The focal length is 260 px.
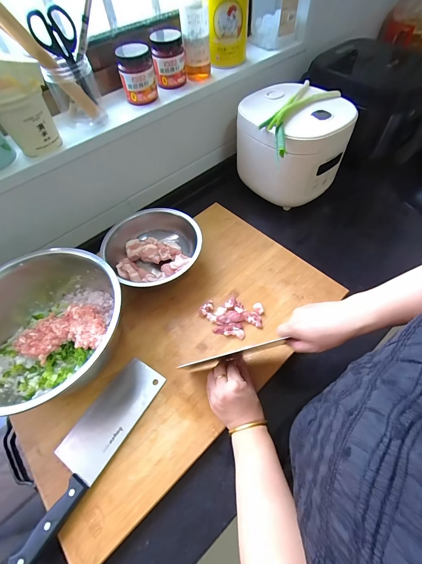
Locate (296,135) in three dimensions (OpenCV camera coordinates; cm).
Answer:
(16.3, -27.8, 50.2)

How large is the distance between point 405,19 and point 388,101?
0.505 meters

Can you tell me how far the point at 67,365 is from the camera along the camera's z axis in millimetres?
453

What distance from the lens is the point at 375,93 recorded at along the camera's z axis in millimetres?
570

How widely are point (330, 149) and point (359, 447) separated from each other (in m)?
0.536

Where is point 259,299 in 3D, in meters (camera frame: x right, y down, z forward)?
(0.097, 0.034, 0.525)

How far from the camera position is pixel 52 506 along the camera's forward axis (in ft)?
1.183

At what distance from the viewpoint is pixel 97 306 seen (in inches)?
19.37

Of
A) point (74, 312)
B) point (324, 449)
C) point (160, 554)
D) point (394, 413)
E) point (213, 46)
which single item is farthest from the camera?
point (213, 46)

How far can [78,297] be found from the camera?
0.529 m

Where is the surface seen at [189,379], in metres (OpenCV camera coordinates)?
(-0.036, 0.166, 0.450)

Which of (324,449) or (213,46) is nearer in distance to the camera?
(324,449)

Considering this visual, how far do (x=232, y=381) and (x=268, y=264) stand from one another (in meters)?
0.276

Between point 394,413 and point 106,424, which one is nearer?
point 394,413

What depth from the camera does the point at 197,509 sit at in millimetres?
365

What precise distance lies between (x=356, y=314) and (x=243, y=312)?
207 millimetres

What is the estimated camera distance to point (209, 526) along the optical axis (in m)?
0.358

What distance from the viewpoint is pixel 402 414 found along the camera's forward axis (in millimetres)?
158

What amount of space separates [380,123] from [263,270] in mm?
462

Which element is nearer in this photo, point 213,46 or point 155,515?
point 155,515

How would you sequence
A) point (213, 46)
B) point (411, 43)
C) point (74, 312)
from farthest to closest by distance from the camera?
point (411, 43) > point (213, 46) > point (74, 312)

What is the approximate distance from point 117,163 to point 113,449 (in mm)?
630

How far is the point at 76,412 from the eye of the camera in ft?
1.414
